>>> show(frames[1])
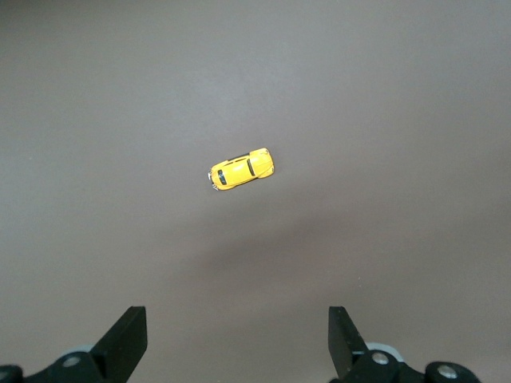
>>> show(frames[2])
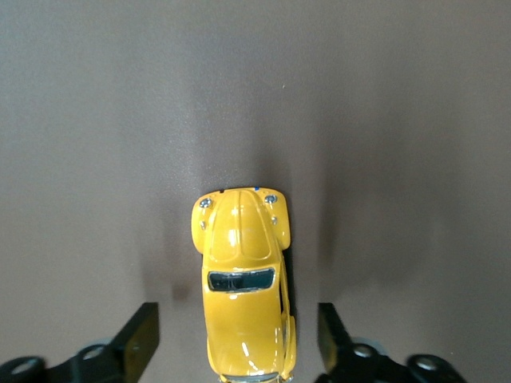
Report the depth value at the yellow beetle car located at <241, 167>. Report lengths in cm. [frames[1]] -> 50.3 cm
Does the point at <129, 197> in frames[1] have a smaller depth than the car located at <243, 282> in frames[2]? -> nope
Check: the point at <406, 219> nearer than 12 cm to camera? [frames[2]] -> nope
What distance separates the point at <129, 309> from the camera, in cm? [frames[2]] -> 17.0 cm
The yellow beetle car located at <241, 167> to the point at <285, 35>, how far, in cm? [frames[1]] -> 22.5 cm
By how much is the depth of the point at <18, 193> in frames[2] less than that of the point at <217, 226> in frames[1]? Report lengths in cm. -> 38.7 cm
